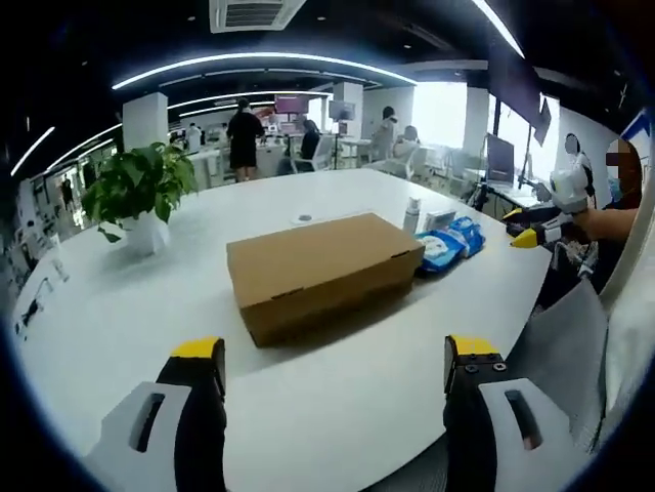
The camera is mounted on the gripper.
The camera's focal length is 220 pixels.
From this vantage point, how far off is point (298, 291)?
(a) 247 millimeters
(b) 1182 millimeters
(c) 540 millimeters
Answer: a
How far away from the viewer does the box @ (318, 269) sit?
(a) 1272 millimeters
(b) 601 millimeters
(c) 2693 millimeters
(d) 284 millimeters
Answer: d
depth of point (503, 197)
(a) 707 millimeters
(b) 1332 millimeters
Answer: a
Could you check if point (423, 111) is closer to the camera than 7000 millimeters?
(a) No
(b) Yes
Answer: b
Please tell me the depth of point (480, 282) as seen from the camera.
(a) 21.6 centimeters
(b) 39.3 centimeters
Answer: b
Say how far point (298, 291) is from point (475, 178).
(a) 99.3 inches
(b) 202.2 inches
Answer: a
